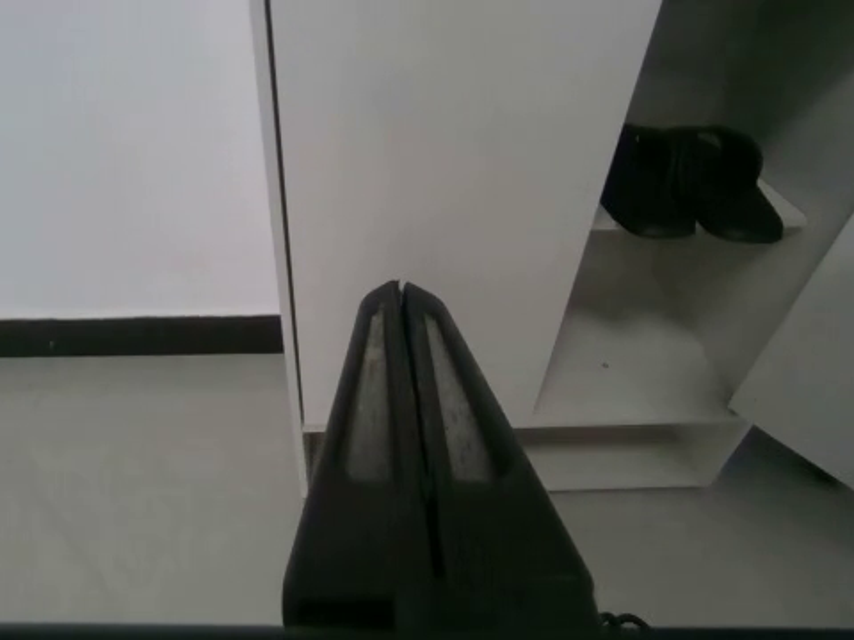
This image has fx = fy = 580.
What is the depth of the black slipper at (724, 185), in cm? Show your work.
Physical span ≈ 9.0 cm
Opposite edges: (677, 190), (757, 182)
Apparent span = √((757 - 677)² + (190 - 182)²) = 80 px
Depth = focal length × physical span / apparent span = 580 × 9.0 / 80 = 65.2 cm
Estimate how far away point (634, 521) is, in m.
0.794
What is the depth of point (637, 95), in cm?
74.6
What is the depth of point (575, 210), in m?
0.513
